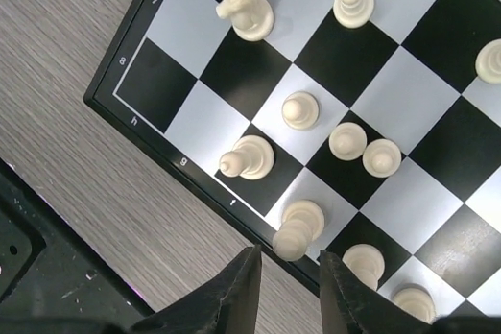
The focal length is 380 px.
If you cut the photo vertically between the white pawn near (x=499, y=60) and the square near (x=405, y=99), would the square be on the right-hand piece? Answer: no
If the image were spun a whole turn in its own plane, would the white pawn near (x=499, y=60) lie to the left or right of the square? Answer: right
To spot the black-and-white checkered chessboard near (x=487, y=217) near the beginning of an edge-to-edge sweep of the photo, should the sweep begin at the right or left edge? Answer: right
